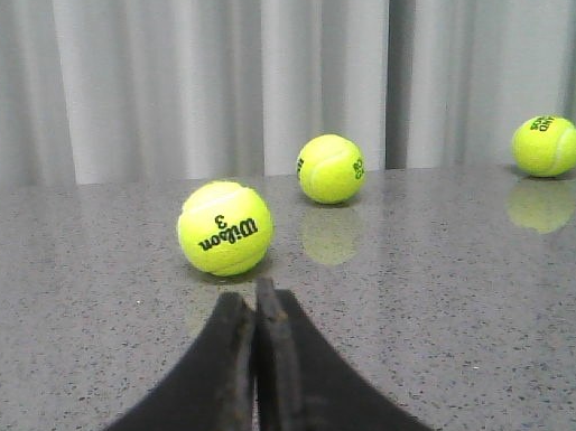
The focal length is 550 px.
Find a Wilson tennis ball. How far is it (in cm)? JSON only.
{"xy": [547, 143], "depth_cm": 57.2}
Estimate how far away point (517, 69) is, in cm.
65.8
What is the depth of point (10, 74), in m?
0.643
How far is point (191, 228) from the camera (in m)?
0.373
